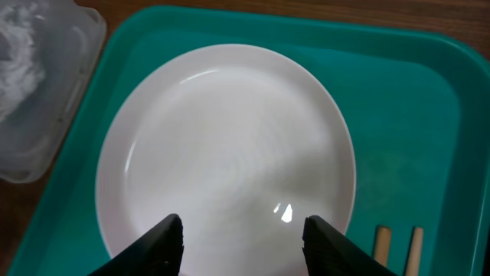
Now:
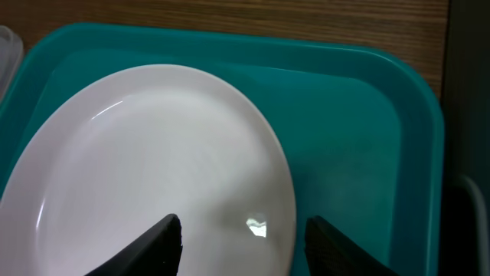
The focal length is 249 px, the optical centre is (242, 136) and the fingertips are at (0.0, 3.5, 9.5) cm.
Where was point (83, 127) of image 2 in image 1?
[162, 98]
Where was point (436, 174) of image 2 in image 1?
out of view
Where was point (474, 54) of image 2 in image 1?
out of view
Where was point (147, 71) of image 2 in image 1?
[222, 50]
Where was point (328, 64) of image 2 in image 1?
[391, 48]
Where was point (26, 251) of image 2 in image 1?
[118, 194]
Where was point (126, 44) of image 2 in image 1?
[200, 25]
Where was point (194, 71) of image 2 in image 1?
[266, 51]
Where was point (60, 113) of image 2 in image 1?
[146, 84]
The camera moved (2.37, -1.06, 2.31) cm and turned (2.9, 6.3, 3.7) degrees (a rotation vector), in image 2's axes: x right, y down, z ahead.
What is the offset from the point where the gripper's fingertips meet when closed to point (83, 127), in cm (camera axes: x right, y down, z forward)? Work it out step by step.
Match in image 1: (162, 98)
Lens distortion: small
Without the rotation = (162, 98) rotated by (-2.9, -6.3, -3.7) degrees = (129, 116)
Shift in x = 129 - 83 = 46 px
Pixels from centre = 129 - 242 = -113 px
Depth = (focal length * move right - pixels from centre * move ahead) / shift = (249 * 2.37 - (-113) * 2.31) / 46 = (590.13 - (-261.03)) / 46 = 851.16 / 46 = 18.5 cm
Right of the camera ≈ -12.0 cm
Down from the camera ≈ -0.7 cm
Offset = (right, down, depth) - fingertips = (-12.0, -0.7, 18.5) - (0.0, 3.5, 9.5) = (-12.0, -4.2, 9.0) cm
Between the fingers? no
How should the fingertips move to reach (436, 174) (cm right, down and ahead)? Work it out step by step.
Match in image 1: out of view, so can't triangulate
Depth by eye ≈ 12.6 cm
Right of the camera = (x - centre x) * depth / focal length = (436 - 242) * 12.6 / 249 = 9.8 cm
Down from the camera = (y - centre y) * depth / focal length = (174 - 136) * 12.6 / 249 = 1.9 cm
Offset = (right, down, depth) - fingertips = (9.8, 1.9, 12.6) - (0.0, 3.5, 9.5) = (9.8, -1.6, 3.1) cm
Between the fingers? no
